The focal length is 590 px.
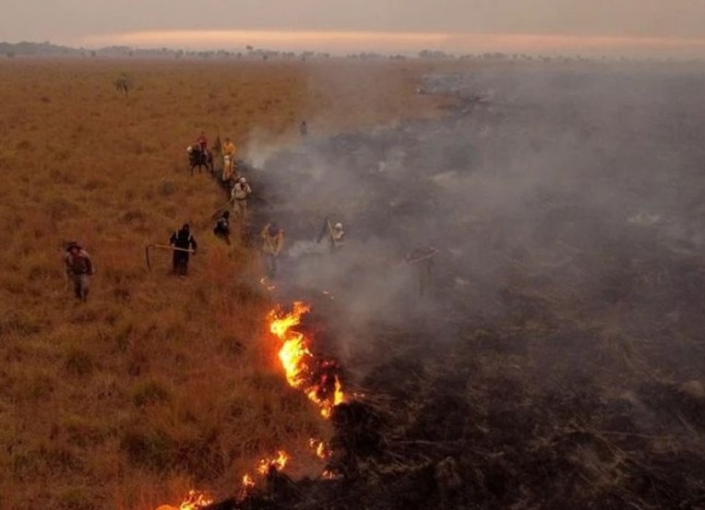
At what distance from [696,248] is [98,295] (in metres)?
14.9

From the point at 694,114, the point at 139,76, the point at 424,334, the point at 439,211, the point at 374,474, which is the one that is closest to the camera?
the point at 374,474

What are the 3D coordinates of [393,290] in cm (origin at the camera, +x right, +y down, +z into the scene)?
(90, 77, 1297)

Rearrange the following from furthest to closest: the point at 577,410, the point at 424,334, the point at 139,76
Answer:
1. the point at 139,76
2. the point at 424,334
3. the point at 577,410

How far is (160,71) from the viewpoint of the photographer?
7833cm

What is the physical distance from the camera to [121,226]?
1589 cm

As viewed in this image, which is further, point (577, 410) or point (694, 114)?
point (694, 114)

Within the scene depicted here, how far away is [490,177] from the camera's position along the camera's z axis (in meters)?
23.7

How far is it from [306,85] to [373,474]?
5237 cm

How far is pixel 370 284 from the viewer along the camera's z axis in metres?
13.2

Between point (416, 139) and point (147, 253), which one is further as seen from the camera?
point (416, 139)

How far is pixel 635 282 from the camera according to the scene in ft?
44.8

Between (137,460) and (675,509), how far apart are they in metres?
6.53

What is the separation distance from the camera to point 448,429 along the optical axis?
8236 millimetres

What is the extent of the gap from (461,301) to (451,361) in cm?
273

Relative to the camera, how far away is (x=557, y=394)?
914 centimetres

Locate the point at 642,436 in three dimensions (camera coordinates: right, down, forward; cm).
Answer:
(402, 252, 817)

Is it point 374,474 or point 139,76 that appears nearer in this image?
point 374,474

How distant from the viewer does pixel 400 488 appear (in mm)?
7175

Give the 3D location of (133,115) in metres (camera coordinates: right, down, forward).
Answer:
(-12.56, -7.99, 33.70)

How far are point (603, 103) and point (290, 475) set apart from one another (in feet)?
163

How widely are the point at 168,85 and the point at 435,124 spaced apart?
29.3 metres

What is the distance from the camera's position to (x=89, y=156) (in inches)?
918
